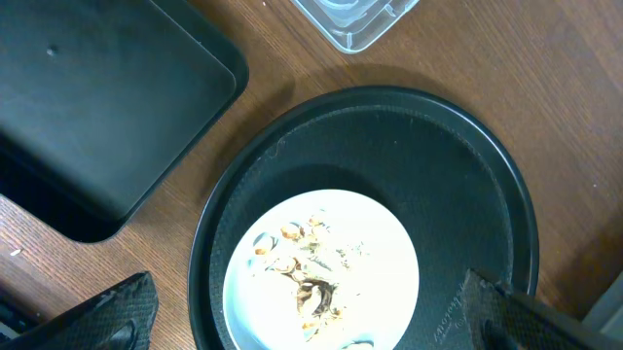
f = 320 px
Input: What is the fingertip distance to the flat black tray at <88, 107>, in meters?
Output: approximately 0.259 m
